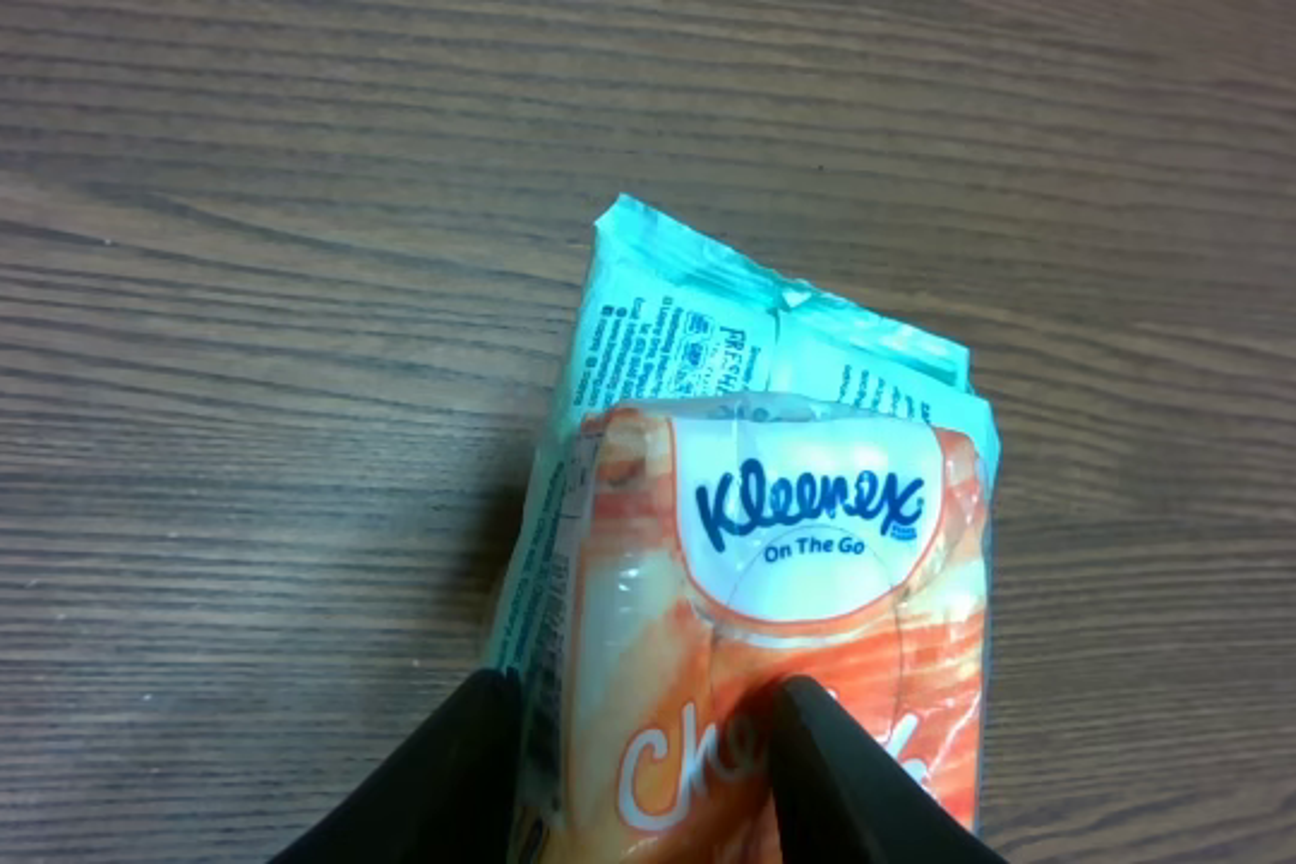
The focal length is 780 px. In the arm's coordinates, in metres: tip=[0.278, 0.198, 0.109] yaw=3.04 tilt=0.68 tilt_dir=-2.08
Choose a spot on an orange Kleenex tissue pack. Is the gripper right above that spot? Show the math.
Orange Kleenex tissue pack: at (750, 550)
Spot straight below the gripper: (649, 715)
Offset right in the picture ≈ 0.007 m
Offset up in the picture ≈ 0.020 m
Picture right, in the arm's axes = (cos(yaw), sin(yaw)) = (cos(3.04), sin(3.04)) = (-0.995, 0.101)
Picture up, in the arm's axes = (-sin(yaw), cos(yaw)) = (-0.101, -0.995)
Move = offset right × picture right + offset up × picture up = 0.007 × (-0.995, 0.101) + 0.020 × (-0.101, -0.995) = (-0.009, -0.019) m
Goal = tip + move = (0.278, 0.198) + (-0.009, -0.019) = (0.269, 0.179) m
Distance to move = √((-0.009)² + (-0.019)²) = 0.021 m
Lined up (within 0.02 m)? 0.021 ≥ 0.02, so no
